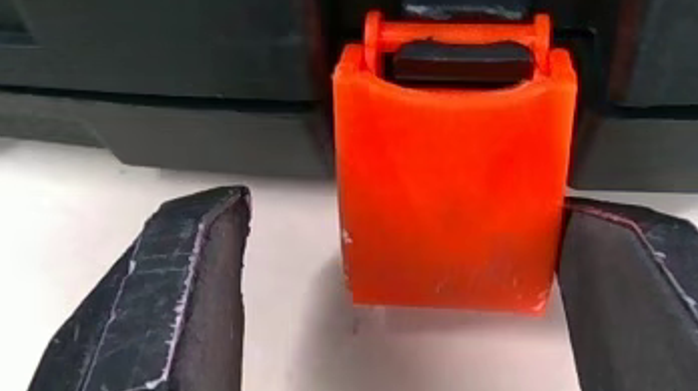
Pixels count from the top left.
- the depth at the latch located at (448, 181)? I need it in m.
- 0.099 m
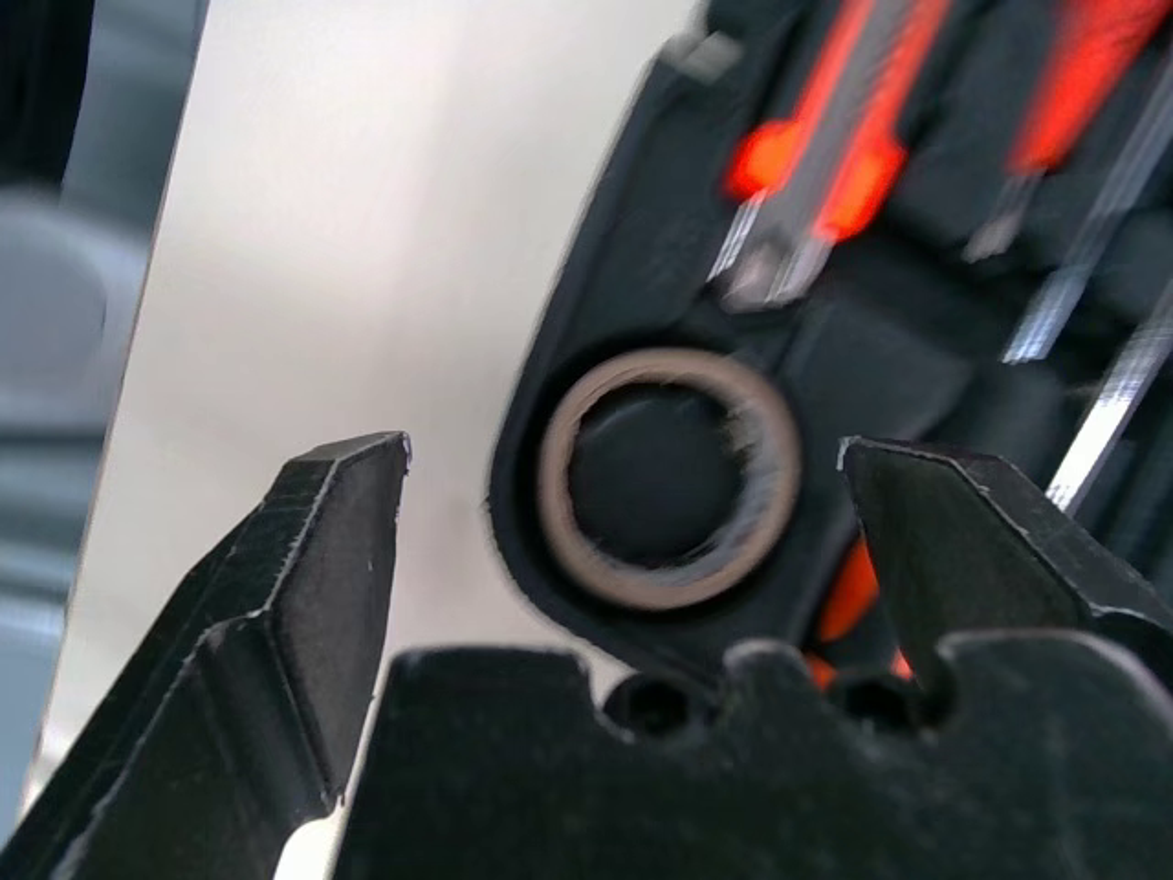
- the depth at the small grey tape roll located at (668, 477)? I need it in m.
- 0.131 m
